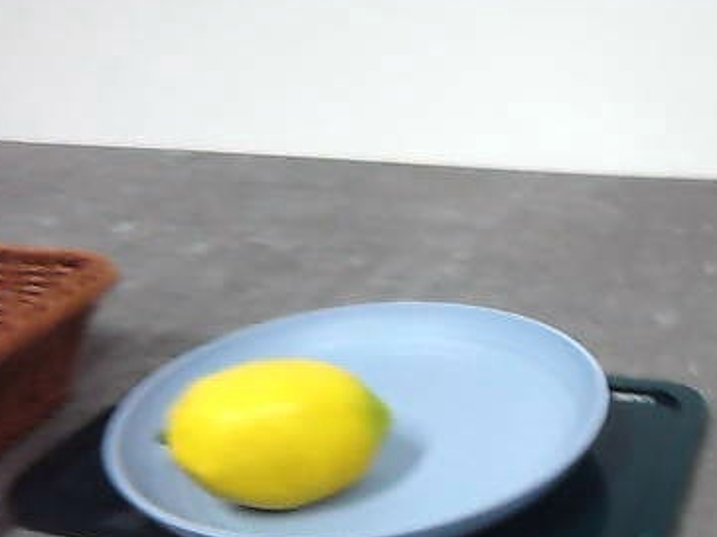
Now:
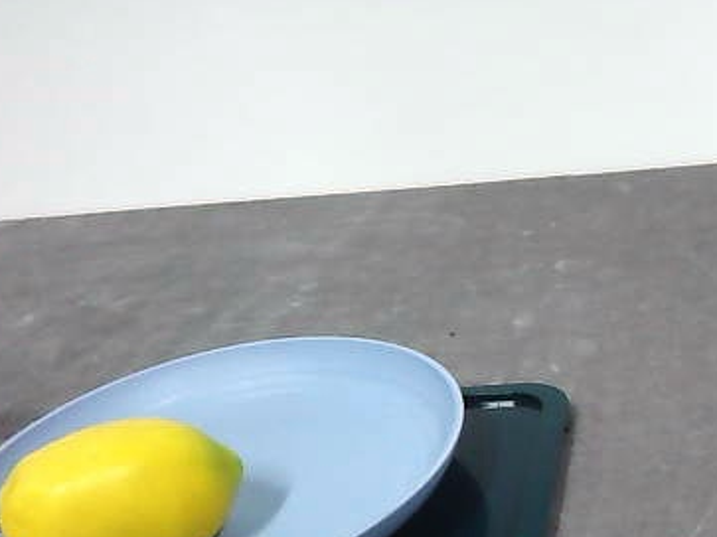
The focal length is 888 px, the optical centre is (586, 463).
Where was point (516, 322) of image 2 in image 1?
[660, 319]
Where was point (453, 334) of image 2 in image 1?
[596, 322]
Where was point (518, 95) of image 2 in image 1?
[690, 94]
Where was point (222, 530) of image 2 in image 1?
[363, 477]
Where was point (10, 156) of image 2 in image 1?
[201, 92]
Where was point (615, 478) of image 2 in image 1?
out of view
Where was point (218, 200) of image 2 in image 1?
[385, 160]
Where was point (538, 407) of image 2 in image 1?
[675, 407]
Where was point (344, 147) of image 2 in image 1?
[512, 124]
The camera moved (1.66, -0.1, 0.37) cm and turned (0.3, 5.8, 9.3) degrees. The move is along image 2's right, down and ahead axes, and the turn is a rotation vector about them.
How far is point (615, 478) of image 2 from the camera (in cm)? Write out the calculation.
Match in image 1: out of view, so can't triangulate
Depth by eye: about 37.2 cm
